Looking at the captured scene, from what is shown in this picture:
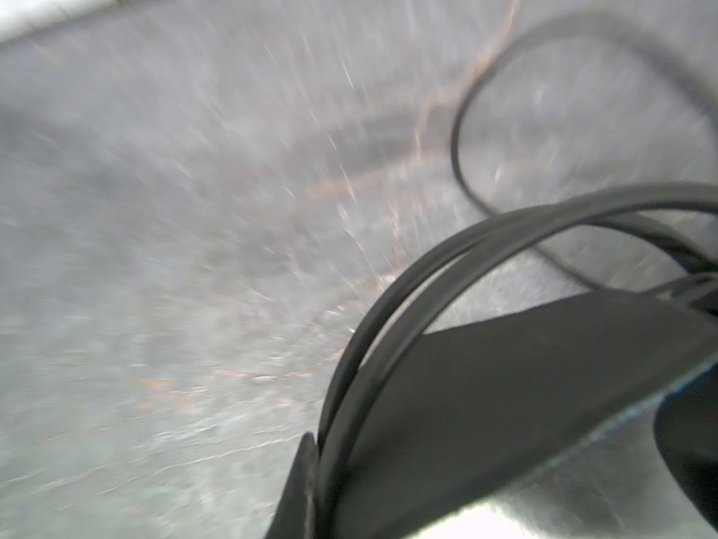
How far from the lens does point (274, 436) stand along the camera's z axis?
0.652 ft

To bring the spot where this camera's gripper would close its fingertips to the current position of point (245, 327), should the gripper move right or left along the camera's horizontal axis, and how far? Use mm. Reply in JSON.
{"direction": "left", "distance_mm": 72}

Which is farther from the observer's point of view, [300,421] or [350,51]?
[350,51]

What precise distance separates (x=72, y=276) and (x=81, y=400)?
3.63 inches

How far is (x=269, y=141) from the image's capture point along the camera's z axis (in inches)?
8.59

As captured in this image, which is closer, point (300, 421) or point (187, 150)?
point (300, 421)

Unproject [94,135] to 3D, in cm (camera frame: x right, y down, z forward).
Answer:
(-22.2, -10.4, 23.1)

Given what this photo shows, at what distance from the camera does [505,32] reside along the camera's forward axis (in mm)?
213

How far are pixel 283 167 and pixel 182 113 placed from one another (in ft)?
0.32

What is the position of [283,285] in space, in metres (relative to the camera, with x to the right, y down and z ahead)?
(-0.054, 0.011, 0.208)

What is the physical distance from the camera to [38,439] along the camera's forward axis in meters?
0.21

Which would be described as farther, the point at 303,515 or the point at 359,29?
the point at 359,29

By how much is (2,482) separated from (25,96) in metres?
0.31

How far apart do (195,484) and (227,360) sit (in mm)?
85

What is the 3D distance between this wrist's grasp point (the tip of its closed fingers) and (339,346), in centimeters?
10.9

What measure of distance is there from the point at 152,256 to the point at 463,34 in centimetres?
26.9

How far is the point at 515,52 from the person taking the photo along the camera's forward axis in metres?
0.21

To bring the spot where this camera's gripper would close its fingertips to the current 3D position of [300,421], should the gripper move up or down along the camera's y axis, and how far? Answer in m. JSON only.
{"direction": "down", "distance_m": 0.044}

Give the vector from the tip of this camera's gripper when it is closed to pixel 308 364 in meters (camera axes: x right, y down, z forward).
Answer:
(-0.025, 0.009, 0.109)

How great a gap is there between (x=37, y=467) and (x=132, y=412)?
0.10 meters

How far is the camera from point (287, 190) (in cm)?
21.4

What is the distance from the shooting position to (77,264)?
22.1 cm

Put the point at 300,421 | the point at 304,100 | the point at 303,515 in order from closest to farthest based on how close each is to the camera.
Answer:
the point at 303,515
the point at 300,421
the point at 304,100

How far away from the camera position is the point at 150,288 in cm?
21.5

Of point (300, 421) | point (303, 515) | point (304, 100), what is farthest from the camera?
point (304, 100)

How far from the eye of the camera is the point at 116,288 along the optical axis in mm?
217

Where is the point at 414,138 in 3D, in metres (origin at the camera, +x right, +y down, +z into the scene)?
(0.036, -0.083, 0.211)
